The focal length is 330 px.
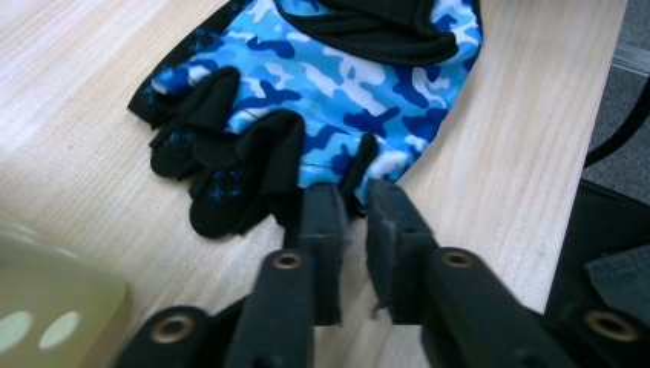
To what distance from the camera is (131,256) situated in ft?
0.357

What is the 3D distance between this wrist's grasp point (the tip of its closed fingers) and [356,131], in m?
0.026

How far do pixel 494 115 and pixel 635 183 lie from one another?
38.21 inches

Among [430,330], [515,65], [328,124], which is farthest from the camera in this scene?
[515,65]

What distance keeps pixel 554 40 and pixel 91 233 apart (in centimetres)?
19.8

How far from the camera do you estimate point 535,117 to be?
5.06 inches

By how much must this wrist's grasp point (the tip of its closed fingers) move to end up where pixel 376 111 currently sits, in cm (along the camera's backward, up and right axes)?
(-0.4, 3.3, 0.9)

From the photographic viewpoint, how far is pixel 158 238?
0.365 ft

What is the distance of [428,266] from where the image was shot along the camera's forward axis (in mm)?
68

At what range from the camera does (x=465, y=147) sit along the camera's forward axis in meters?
0.124

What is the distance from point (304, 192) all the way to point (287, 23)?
0.068m

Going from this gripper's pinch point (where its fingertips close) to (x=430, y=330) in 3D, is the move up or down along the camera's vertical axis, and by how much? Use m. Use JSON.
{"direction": "down", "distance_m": 0.023}

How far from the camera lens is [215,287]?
10.5 cm

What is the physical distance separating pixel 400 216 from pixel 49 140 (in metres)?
0.134

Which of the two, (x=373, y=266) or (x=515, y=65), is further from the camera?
(x=515, y=65)

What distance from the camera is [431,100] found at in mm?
120

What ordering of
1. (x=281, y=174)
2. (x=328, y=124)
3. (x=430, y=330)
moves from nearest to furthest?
(x=430, y=330), (x=281, y=174), (x=328, y=124)

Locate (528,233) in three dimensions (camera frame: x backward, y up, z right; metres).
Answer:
(-0.111, -0.017, 0.068)

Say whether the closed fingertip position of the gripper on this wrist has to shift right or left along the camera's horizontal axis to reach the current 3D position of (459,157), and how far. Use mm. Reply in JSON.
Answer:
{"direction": "right", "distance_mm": 40}

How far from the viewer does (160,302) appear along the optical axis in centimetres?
10.3

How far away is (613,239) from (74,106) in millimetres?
272

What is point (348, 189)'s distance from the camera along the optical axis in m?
0.096

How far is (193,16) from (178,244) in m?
0.105

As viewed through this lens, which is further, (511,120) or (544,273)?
(511,120)

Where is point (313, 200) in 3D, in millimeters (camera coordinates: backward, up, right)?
(-86, -4, -3)

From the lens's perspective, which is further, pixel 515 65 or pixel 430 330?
pixel 515 65

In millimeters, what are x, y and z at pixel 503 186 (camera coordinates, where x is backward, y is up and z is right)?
(-118, -1, 63)
